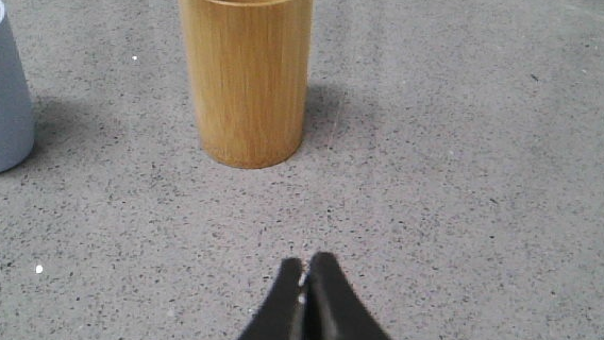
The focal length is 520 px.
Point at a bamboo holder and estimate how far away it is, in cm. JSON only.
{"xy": [266, 26], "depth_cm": 29.8}
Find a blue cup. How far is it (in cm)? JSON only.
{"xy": [2, 117], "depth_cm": 33.2}
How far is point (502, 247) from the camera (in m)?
0.339
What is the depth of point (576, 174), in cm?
39.4
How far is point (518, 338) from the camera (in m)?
0.293
